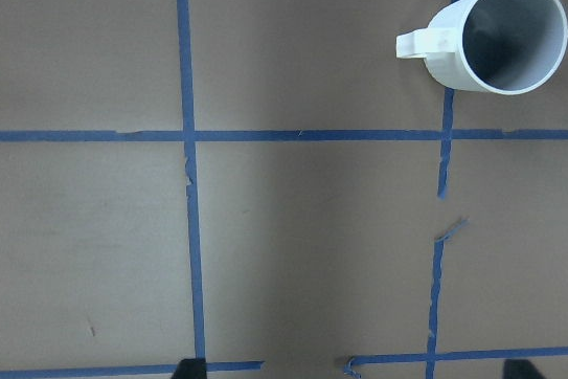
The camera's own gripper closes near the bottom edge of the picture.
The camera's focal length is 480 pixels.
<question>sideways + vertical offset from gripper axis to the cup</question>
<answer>15.5 cm to the right / 16.7 cm up</answer>
